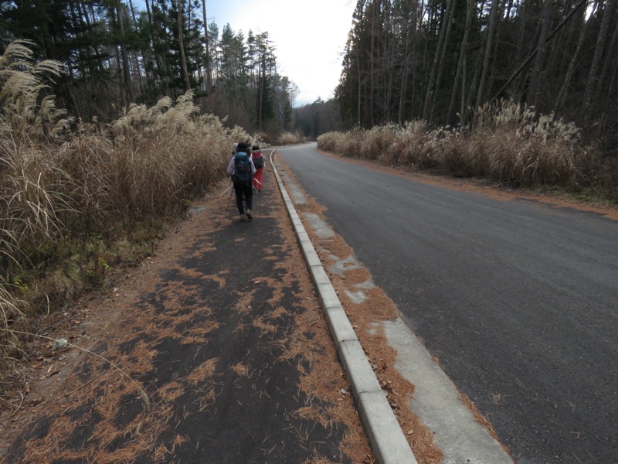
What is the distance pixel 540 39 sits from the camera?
11375mm

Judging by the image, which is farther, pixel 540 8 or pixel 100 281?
pixel 540 8

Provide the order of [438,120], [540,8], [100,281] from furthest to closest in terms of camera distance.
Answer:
[438,120] → [540,8] → [100,281]

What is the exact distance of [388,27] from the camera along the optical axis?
24.6 meters

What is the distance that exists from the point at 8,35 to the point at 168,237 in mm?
8202

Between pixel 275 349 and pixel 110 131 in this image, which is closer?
pixel 275 349

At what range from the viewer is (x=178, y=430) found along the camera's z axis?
6.27 feet

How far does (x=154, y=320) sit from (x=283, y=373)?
1.66 metres

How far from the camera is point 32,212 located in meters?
3.93

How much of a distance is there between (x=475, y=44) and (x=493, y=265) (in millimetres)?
20780

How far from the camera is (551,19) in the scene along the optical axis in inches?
661

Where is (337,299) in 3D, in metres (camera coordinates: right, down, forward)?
(0.31, 0.74, 3.21)

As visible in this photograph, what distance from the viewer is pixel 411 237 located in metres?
5.23

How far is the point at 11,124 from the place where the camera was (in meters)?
4.46

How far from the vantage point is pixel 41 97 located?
9.29 m

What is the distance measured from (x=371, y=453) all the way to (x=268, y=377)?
933 millimetres

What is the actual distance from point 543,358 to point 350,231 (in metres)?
3.68

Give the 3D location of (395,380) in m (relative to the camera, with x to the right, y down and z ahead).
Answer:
(0.65, 1.12, 2.19)

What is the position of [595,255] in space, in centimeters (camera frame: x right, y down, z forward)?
(404, 33, 411)

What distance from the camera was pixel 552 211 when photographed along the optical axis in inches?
252

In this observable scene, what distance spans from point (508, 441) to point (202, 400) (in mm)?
2003

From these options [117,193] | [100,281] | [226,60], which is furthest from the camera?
[226,60]

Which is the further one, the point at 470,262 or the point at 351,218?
the point at 351,218
